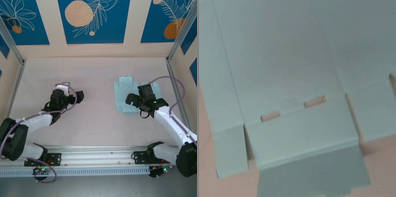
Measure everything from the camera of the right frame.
**Compute the depth of the flat pale-blue card sheet at column 280, row 77 in camera coordinates.**
21.8 centimetres.

**How much left-right adjustment before the fingers are lined up with the flat pale-blue card sheet at column 280, row 77?**
Left 1.2 centimetres.

